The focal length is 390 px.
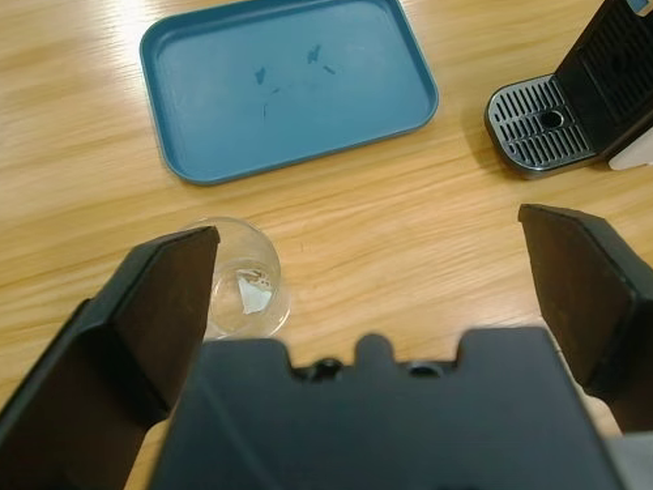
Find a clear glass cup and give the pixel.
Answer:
[244,289]

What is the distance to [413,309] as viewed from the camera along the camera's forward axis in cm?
29.3

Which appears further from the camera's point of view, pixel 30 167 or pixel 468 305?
pixel 30 167

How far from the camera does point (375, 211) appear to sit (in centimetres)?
31.9

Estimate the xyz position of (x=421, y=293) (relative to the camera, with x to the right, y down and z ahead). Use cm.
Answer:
(7.4, 3.8, 29.7)

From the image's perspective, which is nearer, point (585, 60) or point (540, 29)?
point (585, 60)

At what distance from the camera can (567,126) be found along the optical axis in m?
0.310

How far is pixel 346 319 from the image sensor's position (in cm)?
29.3

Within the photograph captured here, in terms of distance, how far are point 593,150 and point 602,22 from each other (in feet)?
0.307

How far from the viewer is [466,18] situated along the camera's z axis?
14.82 inches

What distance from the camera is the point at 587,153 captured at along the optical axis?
303 millimetres

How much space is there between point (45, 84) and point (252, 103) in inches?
7.17

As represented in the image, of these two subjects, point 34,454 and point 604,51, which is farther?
point 604,51

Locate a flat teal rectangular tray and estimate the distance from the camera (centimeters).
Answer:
[285, 71], 35.9 centimeters

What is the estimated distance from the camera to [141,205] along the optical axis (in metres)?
0.326

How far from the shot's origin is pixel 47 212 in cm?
32.7

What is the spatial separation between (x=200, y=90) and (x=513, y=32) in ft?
0.994

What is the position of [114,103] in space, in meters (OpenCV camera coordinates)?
(-0.182, -0.121, 0.355)

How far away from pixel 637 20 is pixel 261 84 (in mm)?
286
